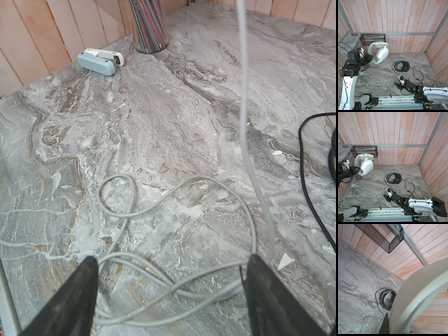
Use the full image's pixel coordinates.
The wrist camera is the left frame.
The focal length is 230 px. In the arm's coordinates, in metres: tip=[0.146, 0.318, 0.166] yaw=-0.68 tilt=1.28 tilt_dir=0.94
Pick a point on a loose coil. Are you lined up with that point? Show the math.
Loose coil: pixel (176, 288)
Going straight down, the gripper lands at: (194, 334)
Offset right in the image ≈ -0.015 m
Offset up in the image ≈ 0.033 m
Image right, in the arm's axes = (cos(yaw), sin(yaw)) = (cos(-0.68), sin(-0.68)) = (0.778, -0.629)
Image up, in the arm's axes = (-sin(yaw), cos(yaw)) = (0.629, 0.778)
Move = offset right × image right + offset up × image up = -0.015 × (0.778, -0.629) + 0.033 × (0.629, 0.778) = (0.009, 0.035) m
Target = tip + move = (0.146, 0.318) + (0.009, 0.035) = (0.155, 0.353) m
Distance to move = √(0.009² + 0.035²) = 0.036 m
Lined up (within 0.02 m)? 0.036 ≥ 0.02, so no
